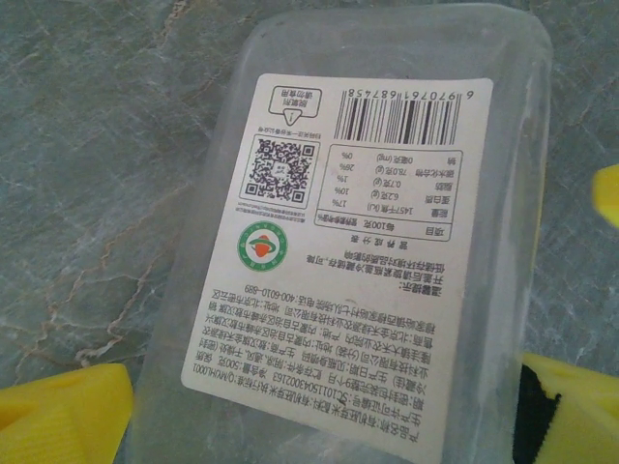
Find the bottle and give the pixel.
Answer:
[377, 242]

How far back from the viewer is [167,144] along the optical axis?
0.142 meters

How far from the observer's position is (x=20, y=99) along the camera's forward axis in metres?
0.128

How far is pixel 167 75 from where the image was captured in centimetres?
14.6

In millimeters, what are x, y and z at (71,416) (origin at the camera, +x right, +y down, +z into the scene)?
(-46, 36, 74)

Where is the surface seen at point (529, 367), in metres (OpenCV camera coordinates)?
(0.047, 0.028, 0.079)

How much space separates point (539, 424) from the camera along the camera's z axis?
0.244 ft

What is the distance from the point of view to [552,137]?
0.212 metres

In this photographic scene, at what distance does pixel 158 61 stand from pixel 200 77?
0.017 meters

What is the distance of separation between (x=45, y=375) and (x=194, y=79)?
0.116 m

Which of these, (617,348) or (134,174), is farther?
(617,348)

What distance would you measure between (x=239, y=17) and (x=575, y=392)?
0.169 meters

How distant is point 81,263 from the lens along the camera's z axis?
4.97 inches

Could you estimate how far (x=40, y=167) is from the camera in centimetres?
12.7

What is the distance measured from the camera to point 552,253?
0.651 feet

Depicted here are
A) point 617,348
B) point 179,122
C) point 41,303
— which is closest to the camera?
point 41,303

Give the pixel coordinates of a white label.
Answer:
(348, 261)

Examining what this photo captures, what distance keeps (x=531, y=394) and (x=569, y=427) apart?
0.42 inches

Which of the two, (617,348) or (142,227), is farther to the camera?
(617,348)
